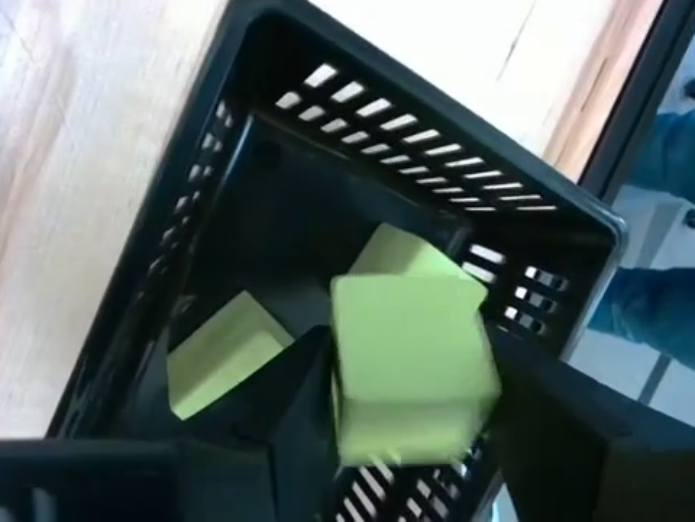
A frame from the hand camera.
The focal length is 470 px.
### Point (x=491, y=392) nearer to the lens than point (x=591, y=28)?
Yes.

### Depth of point (x=584, y=442) from the viewer? Tell me briefly.
2.4 inches.

### what is distance of the light green cube at (x=411, y=364) to the camera
Tell me briefly.
Estimated at 3.4 inches.

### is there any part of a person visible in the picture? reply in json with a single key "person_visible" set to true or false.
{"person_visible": true}

### Tell me the distance from the viewpoint to point (x=235, y=173). Answer in a sentence.
That's 5.4 inches.

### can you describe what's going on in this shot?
a dark gripper is holding a light green block over a black plastic basket with slotted sides, and more blocks like it are in the basket. the basket sits on a pale wooden surface. off to the right you can see part of someone's legs in blue trousers.

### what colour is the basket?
the basket is black.

